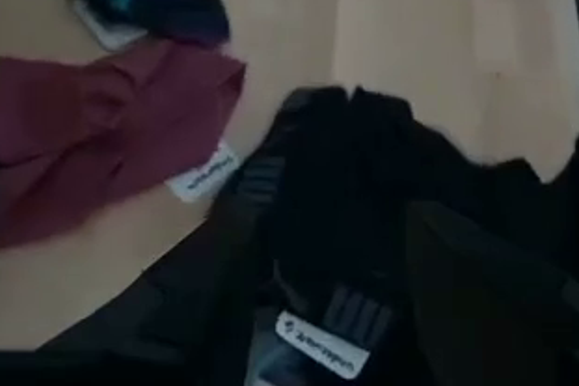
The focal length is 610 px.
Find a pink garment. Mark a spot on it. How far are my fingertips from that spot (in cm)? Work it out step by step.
Where the fingertips would meet: pixel (334, 229), depth ≈ 11.0 cm
Pink garment: pixel (73, 135), depth ≈ 34.7 cm
Ahead = object depth − fingertip depth = 34.7 − 11.0 = 23.7 cm
Right of the fingertips ≈ -12.8 cm
Down from the fingertips ≈ -1.2 cm
Distance = √(ahead² + right² + down²) = √(23.7² + (-12.8)² + (-1.2)²) = 27.0 cm
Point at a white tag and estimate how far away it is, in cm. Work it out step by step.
Pixel: (317, 342)
Edge pixels: (276, 325), (361, 367)
Apparent size = √((361 − 276)² + (367 − 325)²) = 95 px
Actual size ≈ 5.0 cm
Depth = focal length × actual size / apparent size = 610 × 5.0 / 95 = 32.1 cm
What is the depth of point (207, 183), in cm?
38.7
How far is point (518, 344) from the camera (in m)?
0.067
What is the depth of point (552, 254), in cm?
33.5
